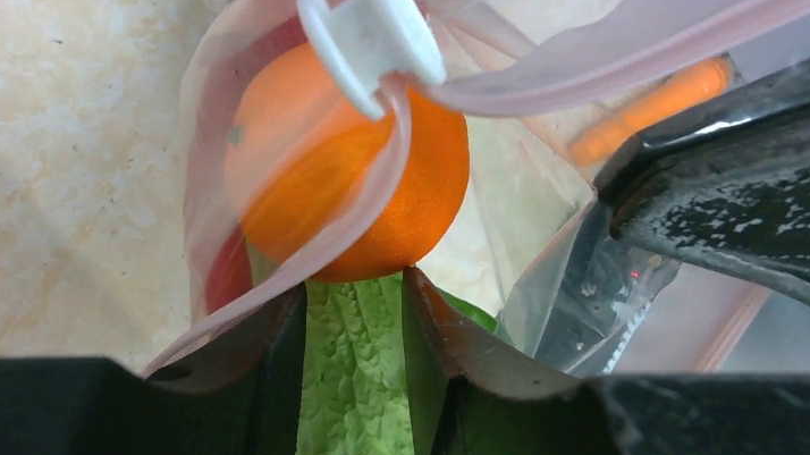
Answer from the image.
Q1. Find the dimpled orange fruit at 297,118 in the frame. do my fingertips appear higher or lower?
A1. lower

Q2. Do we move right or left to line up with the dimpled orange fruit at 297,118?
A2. left

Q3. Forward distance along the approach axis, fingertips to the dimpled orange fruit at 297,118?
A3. approx. 16 mm

